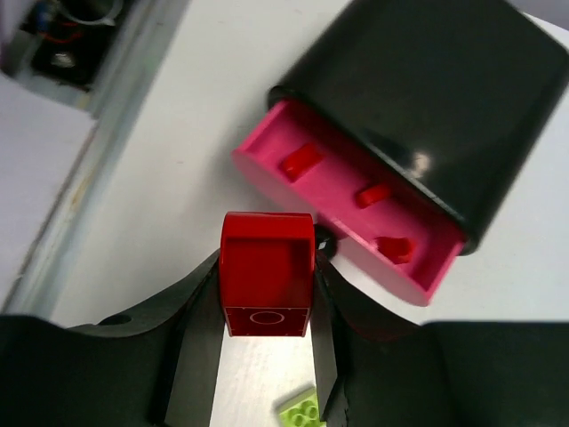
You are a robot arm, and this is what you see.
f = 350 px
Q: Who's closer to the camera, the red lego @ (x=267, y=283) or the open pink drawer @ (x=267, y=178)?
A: The red lego is nearer the lens.
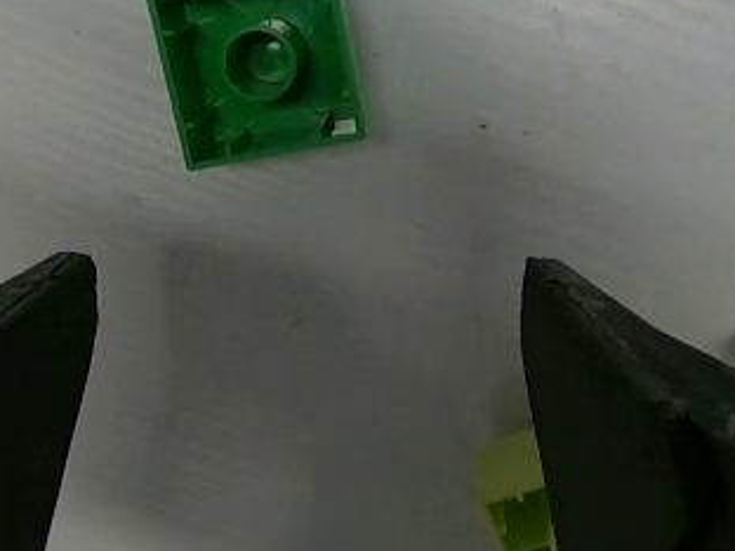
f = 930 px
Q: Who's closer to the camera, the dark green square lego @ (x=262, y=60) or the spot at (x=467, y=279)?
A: The dark green square lego @ (x=262, y=60) is nearer the lens.
